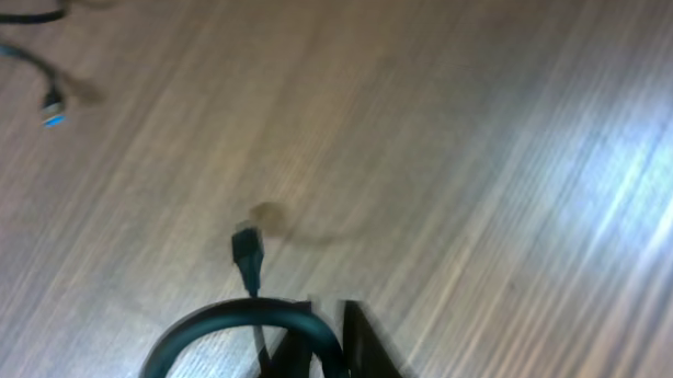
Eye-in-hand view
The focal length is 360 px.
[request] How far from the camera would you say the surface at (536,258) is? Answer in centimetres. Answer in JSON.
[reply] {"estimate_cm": 25.3}
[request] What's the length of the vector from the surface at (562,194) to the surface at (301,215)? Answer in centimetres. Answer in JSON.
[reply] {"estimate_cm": 18.9}
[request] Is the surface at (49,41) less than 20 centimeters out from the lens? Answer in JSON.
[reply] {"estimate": false}
